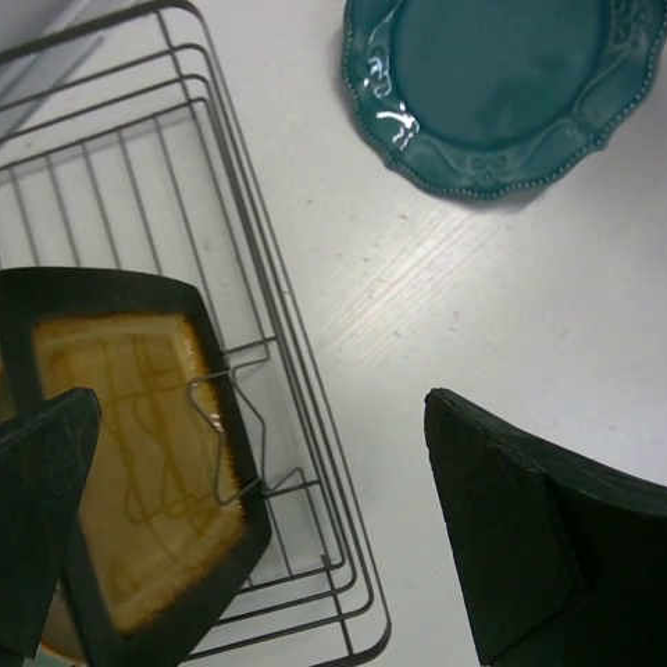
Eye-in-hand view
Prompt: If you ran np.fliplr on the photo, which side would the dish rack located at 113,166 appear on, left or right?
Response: Right

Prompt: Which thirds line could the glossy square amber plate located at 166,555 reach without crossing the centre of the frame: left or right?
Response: Left

